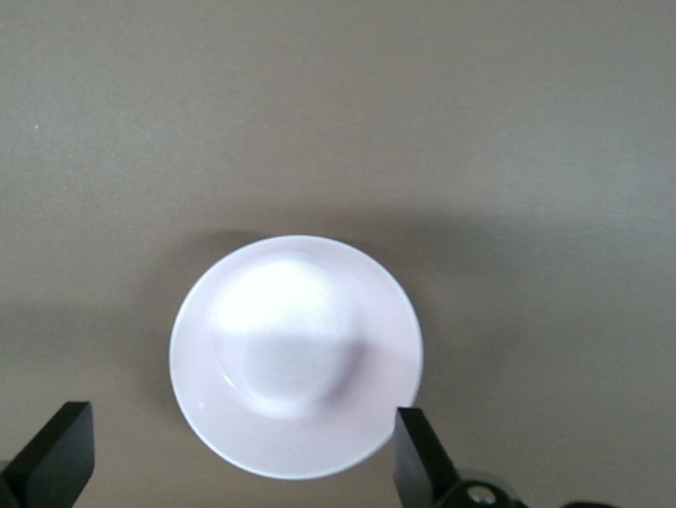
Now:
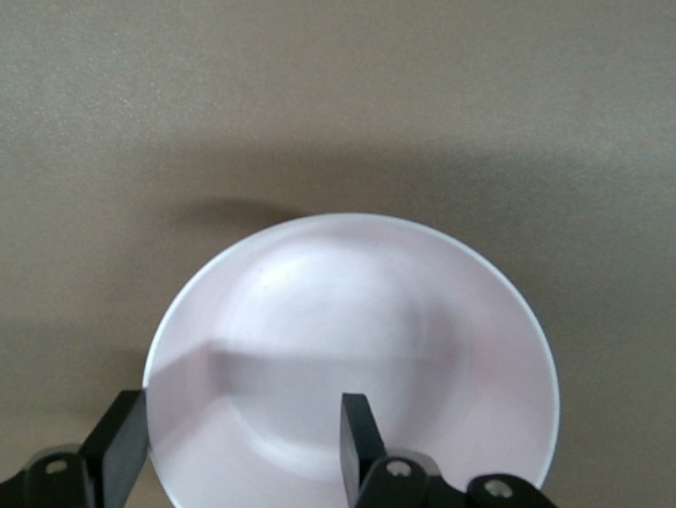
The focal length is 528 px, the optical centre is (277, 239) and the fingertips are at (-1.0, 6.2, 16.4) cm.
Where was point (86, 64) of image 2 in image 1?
[129, 143]
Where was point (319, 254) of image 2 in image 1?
[278, 265]
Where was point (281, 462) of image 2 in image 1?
[252, 407]
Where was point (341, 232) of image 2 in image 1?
[290, 250]
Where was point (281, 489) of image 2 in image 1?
[253, 424]
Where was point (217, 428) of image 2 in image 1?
[212, 381]
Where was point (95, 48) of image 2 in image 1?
[135, 133]
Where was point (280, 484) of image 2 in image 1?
[252, 421]
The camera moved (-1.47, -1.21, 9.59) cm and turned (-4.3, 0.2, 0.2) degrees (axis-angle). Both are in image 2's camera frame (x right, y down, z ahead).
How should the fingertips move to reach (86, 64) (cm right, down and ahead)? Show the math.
Same point in image 1: (129, 143)
Lens distortion: small
Without the rotation = (129, 143) rotated by (4.3, -0.2, -0.2) degrees = (124, 102)
Parallax in x = 124 - 86 = 38 px
Pixels from centre = 124 - 277 = -153 px
Depth = (focal length * move right - pixels from centre * move ahead) / parallax = (528 * (-1.47) - (-153) * 9.59) / 38 = (-776.16 - (-1467.27)) / 38 = 691.11 / 38 = 18.2 cm
Right of the camera = (x - centre x) * depth / focal length = (86 - 277) * 18.2 / 528 = -6.6 cm
Down from the camera = (y - centre y) * depth / focal length = (64 - 239) * 18.2 / 528 = -6.0 cm
From the fingertips = (right, down, depth) - fingertips = (-6.6, -6.0, 18.2) - (-1.0, 6.2, 16.4) = (-5.6, -12.2, 1.8) cm
Between the fingers? no
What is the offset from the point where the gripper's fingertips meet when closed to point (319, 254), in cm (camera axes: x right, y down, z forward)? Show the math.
Same point in image 1: (278, 265)
Lens distortion: small
Without the rotation = (278, 265) rotated by (4.3, -0.2, -0.2) degrees = (276, 225)
Parallax in x = 276 - 319 = -43 px
Pixels from centre = 276 - 277 = -1 px
Depth = (focal length * move right - pixels from centre * move ahead) / parallax = (528 * (-1.47) - (-1) * 9.59) / (-43) = (-776.16 - (-9.59)) / (-43) = -766.57 / (-43) = 17.8 cm
Right of the camera = (x - centre x) * depth / focal length = (319 - 277) * 17.8 / 528 = 1.4 cm
Down from the camera = (y - centre y) * depth / focal length = (254 - 239) * 17.8 / 528 = 0.5 cm
From the fingertips = (right, down, depth) - fingertips = (1.4, 0.5, 17.8) - (-1.0, 6.2, 16.4) = (2.4, -5.7, 1.4) cm
Between the fingers? no
